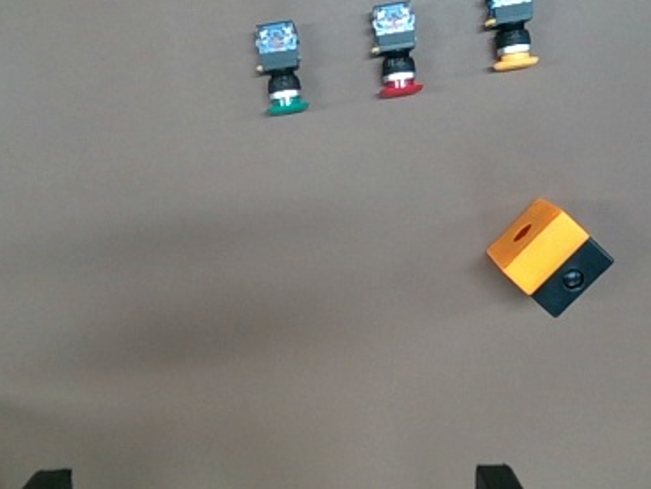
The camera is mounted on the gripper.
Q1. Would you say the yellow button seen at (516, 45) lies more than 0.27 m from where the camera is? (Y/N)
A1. Y

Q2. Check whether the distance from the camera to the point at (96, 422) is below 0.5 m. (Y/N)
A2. N

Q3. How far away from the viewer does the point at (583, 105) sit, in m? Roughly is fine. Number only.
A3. 0.62

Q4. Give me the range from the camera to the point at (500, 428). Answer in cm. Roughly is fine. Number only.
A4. 70

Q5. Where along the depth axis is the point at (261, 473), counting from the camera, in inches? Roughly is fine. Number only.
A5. 28

